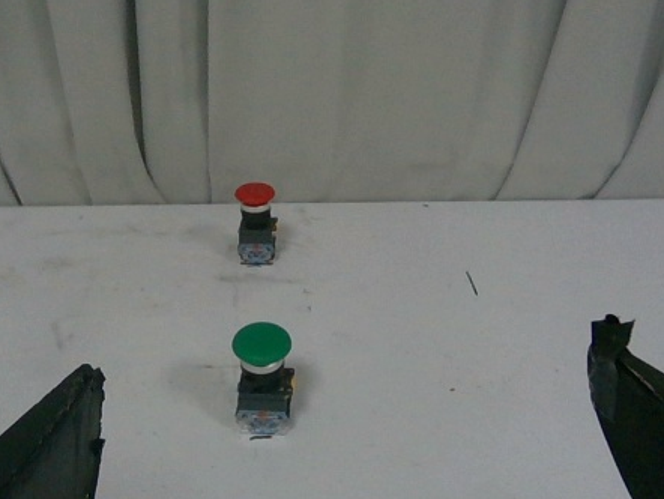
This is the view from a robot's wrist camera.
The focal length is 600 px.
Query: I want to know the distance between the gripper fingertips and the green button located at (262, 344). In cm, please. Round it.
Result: Something like 29 cm.
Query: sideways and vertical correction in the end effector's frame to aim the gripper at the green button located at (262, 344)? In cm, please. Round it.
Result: Move 2 cm left and 18 cm down.
